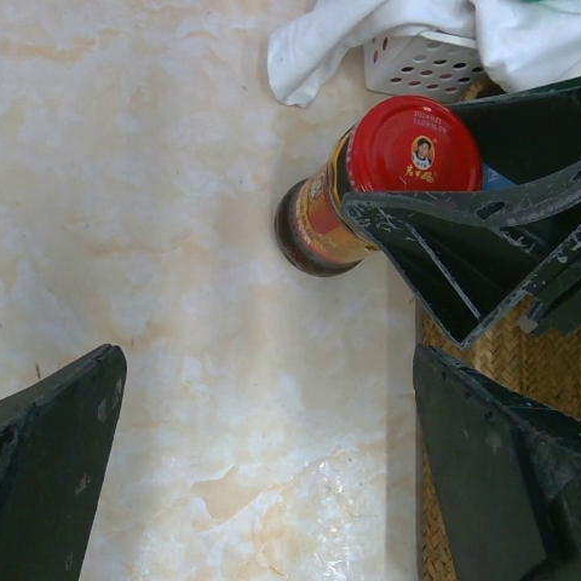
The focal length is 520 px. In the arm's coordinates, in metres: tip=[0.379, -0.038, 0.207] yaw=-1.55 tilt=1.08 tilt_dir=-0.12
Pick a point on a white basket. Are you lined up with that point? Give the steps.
White basket: pixel (426, 65)
Spot straight below the gripper: (188, 377)
Gap right in the picture: about 0.144 m
Gap up in the picture: about 0.204 m
Picture right, in the arm's axes = (cos(yaw), sin(yaw)) = (cos(-1.55), sin(-1.55)) = (0.021, -1.000)
Picture up, in the arm's axes = (-sin(yaw), cos(yaw)) = (1.000, 0.021)
Move = gap right * picture right + gap up * picture up = 0.144 * (0.021, -1.000) + 0.204 * (1.000, 0.021) = (0.207, -0.140) m
New position = tip + move = (0.379, -0.038) + (0.207, -0.140) = (0.586, -0.178) m
Distance to move = sqrt(0.207^2 + (-0.140)^2) = 0.250 m
Lined up (within 0.02 m)? 0.250 >= 0.02, so no
